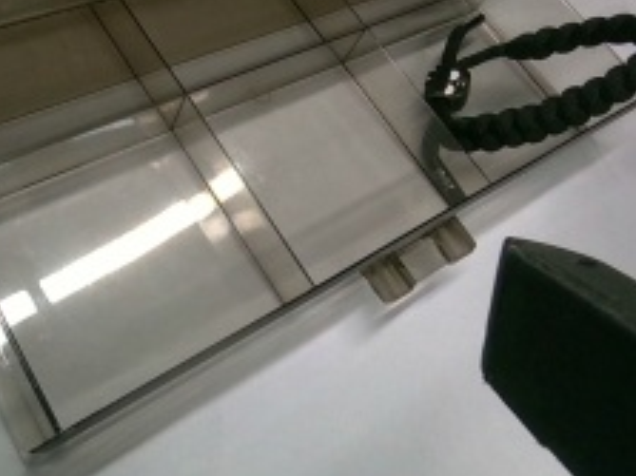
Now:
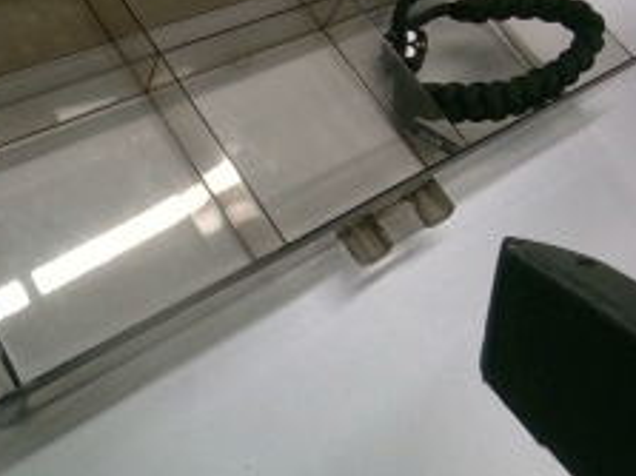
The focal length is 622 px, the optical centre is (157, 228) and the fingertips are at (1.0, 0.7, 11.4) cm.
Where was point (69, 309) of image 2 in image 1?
[103, 349]
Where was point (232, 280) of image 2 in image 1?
[262, 323]
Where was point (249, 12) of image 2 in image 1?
[271, 48]
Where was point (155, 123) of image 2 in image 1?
[180, 160]
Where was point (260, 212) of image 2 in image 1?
[284, 248]
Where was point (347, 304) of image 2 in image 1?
[370, 339]
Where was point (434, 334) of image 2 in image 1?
[455, 367]
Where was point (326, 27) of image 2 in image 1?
[345, 61]
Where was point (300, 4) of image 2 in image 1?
[322, 40]
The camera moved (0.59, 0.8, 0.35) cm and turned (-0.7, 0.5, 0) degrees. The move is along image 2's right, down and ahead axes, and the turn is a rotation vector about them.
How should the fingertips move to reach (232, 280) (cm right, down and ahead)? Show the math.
Match in image 1: (262, 323)
Lens distortion: small
Corrected for the turn = (262, 323) rotated by (0.7, -0.5, 0) degrees = (256, 315)
Parallax in y = 315 - 280 = 35 px
Pixels from centre = 315 - 228 = 87 px
Depth = (focal length * move down - pixels from centre * move ahead) / parallax = (622 * 0.8 - 87 * 0.35) / 35 = (497.6 - 30.45) / 35 = 467.15 / 35 = 13.3 cm
Right of the camera = (x - centre x) * depth / focal length = (232 - 157) * 13.3 / 622 = 1.6 cm
Down from the camera = (y - centre y) * depth / focal length = (280 - 228) * 13.3 / 622 = 1.1 cm
Offset = (right, down, depth) - fingertips = (1.6, 1.1, 13.3) - (1.0, 0.7, 11.4) = (0.6, 0.4, 1.9) cm
Between the fingers? no
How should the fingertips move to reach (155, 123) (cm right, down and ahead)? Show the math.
Match in image 1: (180, 160)
Lens distortion: small
Corrected for the turn = (180, 160) rotated by (0.7, -0.5, 0) degrees = (175, 152)
Parallax in y = 152 - 123 = 29 px
Pixels from centre = 152 - 228 = -76 px
Depth = (focal length * move down - pixels from centre * move ahead) / parallax = (622 * 0.8 - (-76) * 0.35) / 29 = (497.6 - (-26.6)) / 29 = 524.2 / 29 = 18.1 cm
Right of the camera = (x - centre x) * depth / focal length = (155 - 157) * 18.1 / 622 = -0.1 cm
Down from the camera = (y - centre y) * depth / focal length = (123 - 228) * 18.1 / 622 = -3.1 cm
Offset = (right, down, depth) - fingertips = (-0.1, -3.1, 18.1) - (1.0, 0.7, 11.4) = (-1.1, -3.8, 6.7) cm
Between the fingers? no
